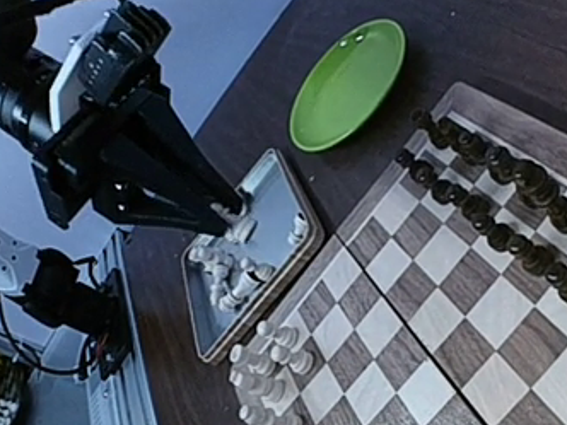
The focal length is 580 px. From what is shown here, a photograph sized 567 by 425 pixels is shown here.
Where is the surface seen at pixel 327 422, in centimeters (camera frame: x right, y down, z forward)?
(2.5, 13.0, 34.4)

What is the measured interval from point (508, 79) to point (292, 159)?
0.25 m

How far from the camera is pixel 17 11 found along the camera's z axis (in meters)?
0.28

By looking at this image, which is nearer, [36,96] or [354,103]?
[36,96]

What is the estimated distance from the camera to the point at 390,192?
0.40 metres

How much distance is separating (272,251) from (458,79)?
0.23m

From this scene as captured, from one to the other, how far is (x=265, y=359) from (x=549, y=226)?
0.22 meters

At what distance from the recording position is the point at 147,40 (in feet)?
0.82

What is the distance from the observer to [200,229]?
32.8 cm

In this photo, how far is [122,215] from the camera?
0.34 meters

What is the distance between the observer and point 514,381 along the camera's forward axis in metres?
0.26

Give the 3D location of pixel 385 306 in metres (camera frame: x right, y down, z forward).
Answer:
(0.062, 0.058, 0.351)

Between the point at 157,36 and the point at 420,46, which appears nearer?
the point at 157,36

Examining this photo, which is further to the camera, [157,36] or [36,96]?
[36,96]

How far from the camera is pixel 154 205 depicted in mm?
332

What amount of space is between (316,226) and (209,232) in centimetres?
17.0

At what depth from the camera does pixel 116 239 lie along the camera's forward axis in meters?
0.93

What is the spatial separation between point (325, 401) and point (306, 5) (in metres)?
0.58

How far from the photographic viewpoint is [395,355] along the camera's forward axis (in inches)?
12.86

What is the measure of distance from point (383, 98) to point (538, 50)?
0.14 metres

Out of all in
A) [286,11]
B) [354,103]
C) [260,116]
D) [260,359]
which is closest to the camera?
[260,359]

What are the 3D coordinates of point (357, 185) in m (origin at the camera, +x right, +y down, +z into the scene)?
(0.062, -0.023, 0.481)

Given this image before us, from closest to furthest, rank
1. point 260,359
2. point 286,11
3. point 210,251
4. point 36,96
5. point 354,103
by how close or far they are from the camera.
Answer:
point 36,96 < point 260,359 < point 354,103 < point 210,251 < point 286,11
